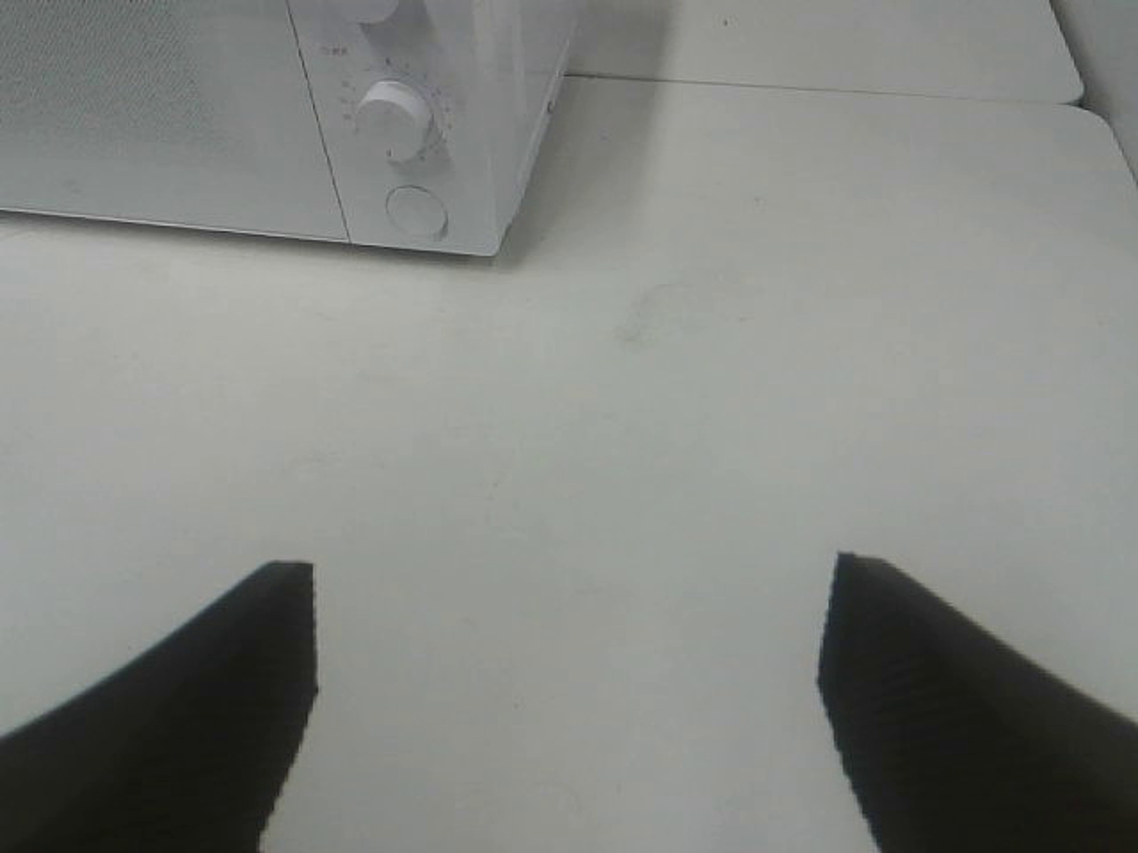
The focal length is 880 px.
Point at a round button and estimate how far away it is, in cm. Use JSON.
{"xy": [416, 212], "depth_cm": 51.5}
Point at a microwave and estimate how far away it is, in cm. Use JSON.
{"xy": [368, 123], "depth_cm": 45.6}
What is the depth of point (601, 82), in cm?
69.9
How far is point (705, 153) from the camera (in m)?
0.628
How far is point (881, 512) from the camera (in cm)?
41.9
